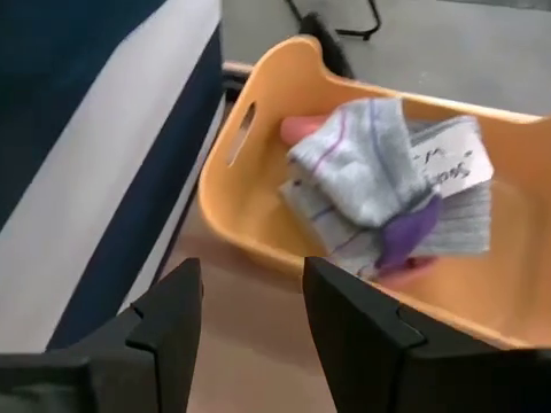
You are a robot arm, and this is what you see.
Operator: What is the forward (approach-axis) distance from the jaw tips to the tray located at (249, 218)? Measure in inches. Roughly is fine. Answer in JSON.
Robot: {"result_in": 6}
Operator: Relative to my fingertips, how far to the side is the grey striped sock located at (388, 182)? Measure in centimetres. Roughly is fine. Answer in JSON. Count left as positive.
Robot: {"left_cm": -8}
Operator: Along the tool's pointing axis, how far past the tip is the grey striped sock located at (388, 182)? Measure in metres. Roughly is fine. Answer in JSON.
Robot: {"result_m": 0.10}
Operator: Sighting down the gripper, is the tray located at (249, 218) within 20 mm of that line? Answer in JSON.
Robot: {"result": false}
